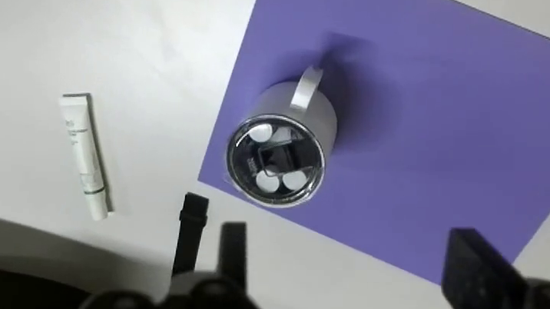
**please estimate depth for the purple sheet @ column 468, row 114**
20.6 in.

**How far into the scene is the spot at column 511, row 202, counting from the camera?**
21.5 in.

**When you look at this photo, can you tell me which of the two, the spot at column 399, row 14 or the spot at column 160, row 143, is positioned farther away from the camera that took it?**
The spot at column 160, row 143.

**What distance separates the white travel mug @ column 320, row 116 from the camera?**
19.5 in.

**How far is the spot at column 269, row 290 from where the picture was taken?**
25.6 in.

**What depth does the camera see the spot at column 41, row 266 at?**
28.0 in.

